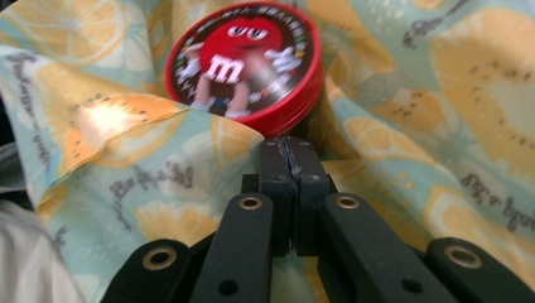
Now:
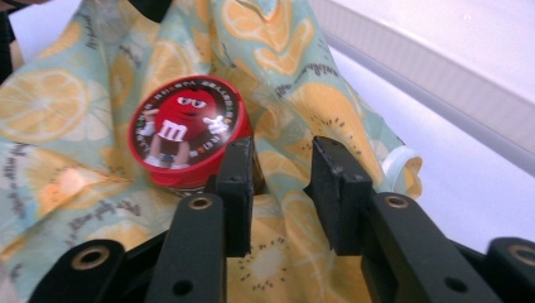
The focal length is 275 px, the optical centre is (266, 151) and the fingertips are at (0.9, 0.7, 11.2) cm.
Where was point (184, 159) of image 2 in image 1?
[243, 104]
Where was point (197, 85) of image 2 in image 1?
[253, 11]
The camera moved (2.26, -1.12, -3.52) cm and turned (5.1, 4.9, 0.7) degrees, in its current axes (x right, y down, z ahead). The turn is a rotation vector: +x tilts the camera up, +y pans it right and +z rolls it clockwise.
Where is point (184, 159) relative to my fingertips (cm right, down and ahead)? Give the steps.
In image 1: (243, 104)
Lens distortion: small
With the camera's turn undone = (243, 104) rotated by (-5.1, -4.9, -0.7) degrees = (219, 129)
Parallax in x = 219 - 184 = 35 px
Pixels from centre = 219 - 266 = -47 px
Depth = (focal length * move right - pixels from centre * move ahead) / parallax = (275 * 2.26 - (-47) * (-3.52)) / 35 = (621.5 - 165.44) / 35 = 456.06 / 35 = 13.0 cm
Right of the camera = (x - centre x) * depth / focal length = (184 - 266) * 13.0 / 275 = -3.9 cm
Down from the camera = (y - centre y) * depth / focal length = (159 - 151) * 13.0 / 275 = 0.4 cm
From the fingertips = (right, down, depth) - fingertips = (-3.9, 0.4, 13.0) - (0.9, 0.7, 11.2) = (-4.8, -0.3, 1.8) cm
Between the fingers? no
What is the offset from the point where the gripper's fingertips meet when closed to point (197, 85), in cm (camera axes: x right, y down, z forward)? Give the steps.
In image 1: (253, 11)
Lens distortion: small
With the camera's turn undone = (253, 11) rotated by (-5.1, -4.9, -0.7) degrees = (229, 40)
Parallax in y = 40 - 85 = -45 px
Pixels from centre = 40 - 151 = -111 px
Depth = (focal length * move down - pixels from centre * move ahead) / parallax = (275 * (-1.12) - (-111) * (-3.52)) / (-45) = (-308 - 390.72) / (-45) = -698.72 / (-45) = 15.5 cm
Right of the camera = (x - centre x) * depth / focal length = (197 - 266) * 15.5 / 275 = -3.9 cm
Down from the camera = (y - centre y) * depth / focal length = (85 - 151) * 15.5 / 275 = -3.7 cm
From the fingertips = (right, down, depth) - fingertips = (-3.9, -3.7, 15.5) - (0.9, 0.7, 11.2) = (-4.8, -4.4, 4.3) cm
Between the fingers? no
